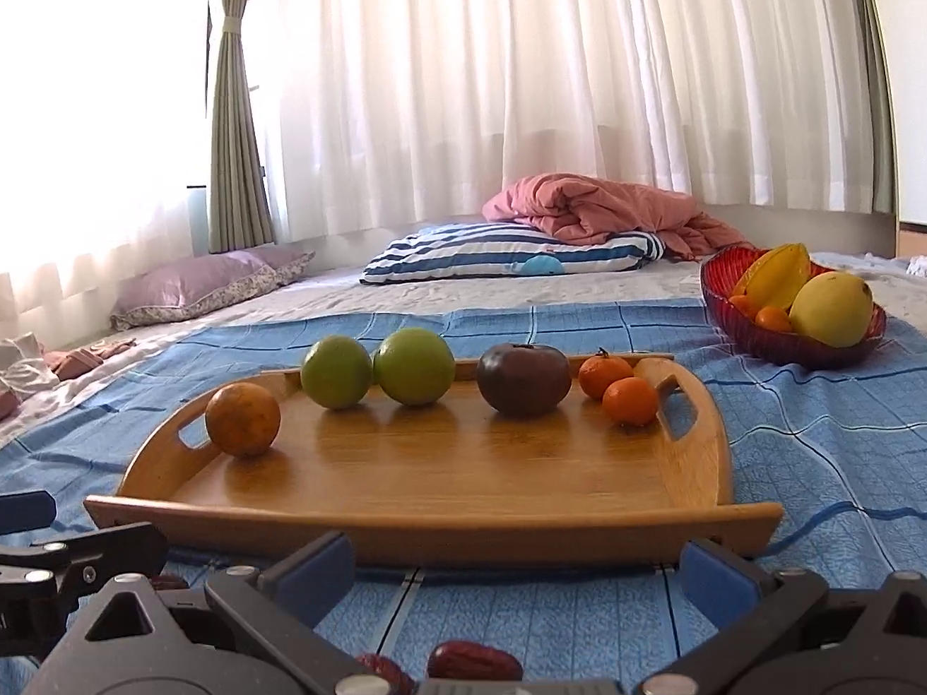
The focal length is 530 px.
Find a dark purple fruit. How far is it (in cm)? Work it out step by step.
Location: (523, 379)
Opposite edges: (477, 381), (571, 381)
Apparent size = 571 - 477 = 94 px
Physical size ≈ 6.4 cm
Distance from the camera = focal length * physical size / apparent size = 530 * 6.4 / 94 = 36.1 cm
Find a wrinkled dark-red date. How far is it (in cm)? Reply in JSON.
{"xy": [460, 660], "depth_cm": 15.3}
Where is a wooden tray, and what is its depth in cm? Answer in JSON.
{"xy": [452, 482], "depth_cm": 29.0}
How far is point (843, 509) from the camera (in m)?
0.214
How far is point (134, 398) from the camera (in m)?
0.490
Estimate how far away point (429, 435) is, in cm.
34.9
